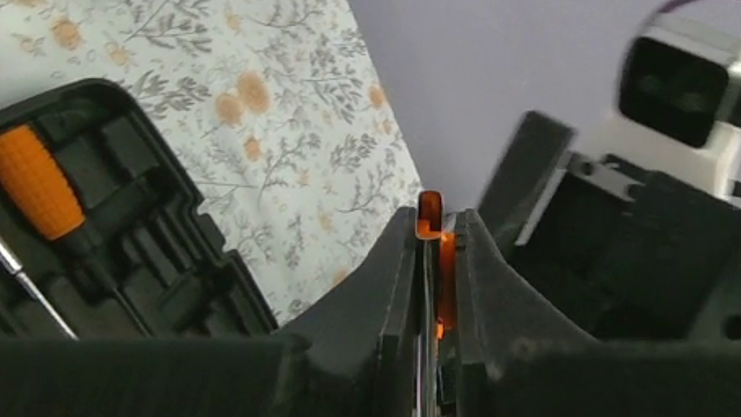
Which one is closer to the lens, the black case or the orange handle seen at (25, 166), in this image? It's the orange handle.
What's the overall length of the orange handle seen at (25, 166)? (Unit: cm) It's 6.2 centimeters long.
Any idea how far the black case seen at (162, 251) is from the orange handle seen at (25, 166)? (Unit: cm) They're about 10.0 centimeters apart.
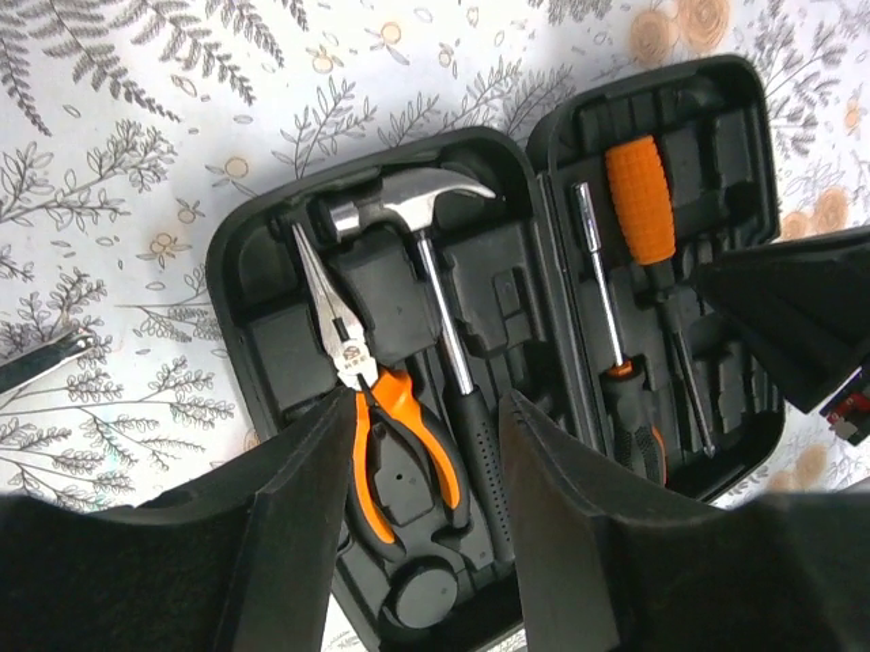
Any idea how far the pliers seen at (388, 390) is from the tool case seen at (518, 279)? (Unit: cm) They're about 7.9 centimeters apart.
